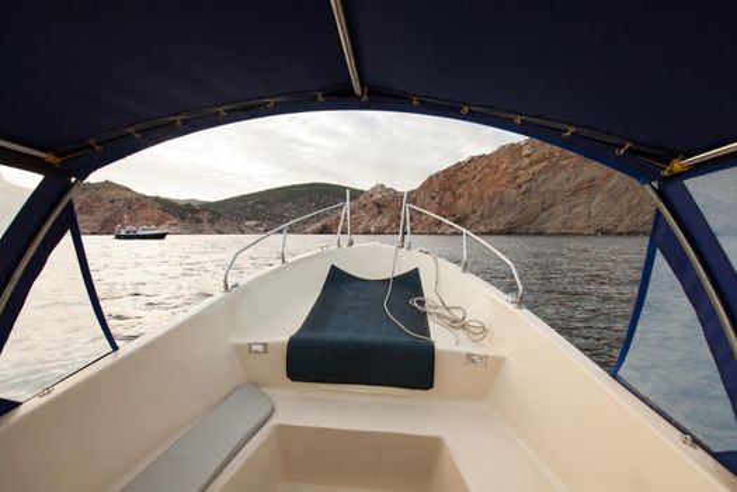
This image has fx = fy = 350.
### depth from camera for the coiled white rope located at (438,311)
Around 1.57 m

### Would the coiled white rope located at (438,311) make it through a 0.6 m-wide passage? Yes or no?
Yes

